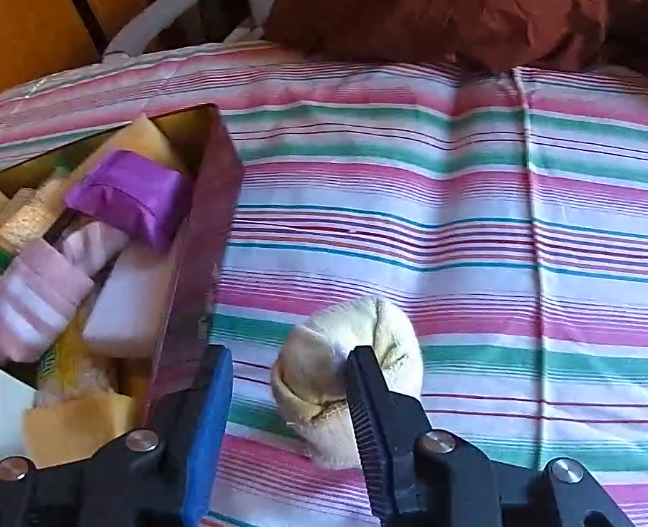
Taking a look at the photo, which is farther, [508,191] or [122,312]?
[508,191]

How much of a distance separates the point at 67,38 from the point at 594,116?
1202mm

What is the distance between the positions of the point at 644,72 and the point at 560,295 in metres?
0.262

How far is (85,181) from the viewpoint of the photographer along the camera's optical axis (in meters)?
0.208

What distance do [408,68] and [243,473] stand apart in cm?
31.3

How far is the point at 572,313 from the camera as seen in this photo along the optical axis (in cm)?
19.2

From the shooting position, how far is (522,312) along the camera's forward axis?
197 millimetres

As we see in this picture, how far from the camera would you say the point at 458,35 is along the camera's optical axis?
0.913 ft

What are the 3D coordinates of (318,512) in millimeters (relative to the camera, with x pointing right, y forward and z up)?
(0, 163, -105)

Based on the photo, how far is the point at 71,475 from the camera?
6.5 cm

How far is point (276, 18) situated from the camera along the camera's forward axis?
15.35 inches

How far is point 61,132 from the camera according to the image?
0.416m

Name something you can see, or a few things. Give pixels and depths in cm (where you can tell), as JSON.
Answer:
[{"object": "cream rolled sock", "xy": [324, 350]}, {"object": "purple packet", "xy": [133, 193], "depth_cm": 20.6}, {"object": "box", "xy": [211, 214], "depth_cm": 22.8}, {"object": "pink striped sock", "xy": [40, 307], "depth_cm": 18.5}]

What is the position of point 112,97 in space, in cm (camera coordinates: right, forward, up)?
(-23.8, 42.9, 18.7)

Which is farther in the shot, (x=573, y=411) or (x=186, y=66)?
(x=186, y=66)

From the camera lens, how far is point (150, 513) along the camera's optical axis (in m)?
0.060

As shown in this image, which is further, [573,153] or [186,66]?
[186,66]

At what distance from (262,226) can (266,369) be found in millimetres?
91
